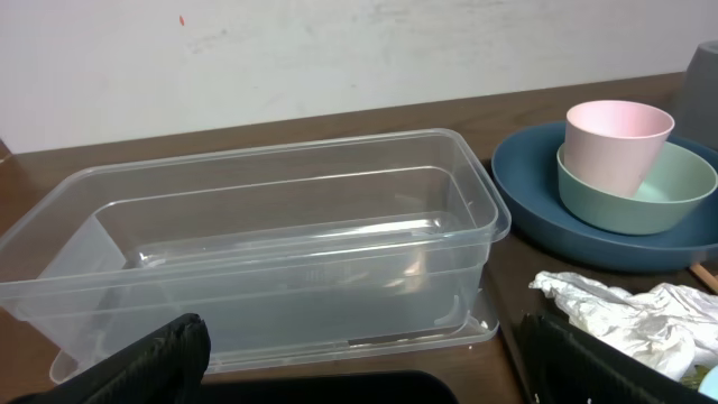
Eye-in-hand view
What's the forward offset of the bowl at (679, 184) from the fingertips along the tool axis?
about 0.219 m
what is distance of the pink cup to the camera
about 0.288 m
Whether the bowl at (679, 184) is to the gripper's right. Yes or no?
yes
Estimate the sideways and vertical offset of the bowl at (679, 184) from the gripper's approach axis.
0.276 m right, then 0.052 m down
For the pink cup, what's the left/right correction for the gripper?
0.202 m right
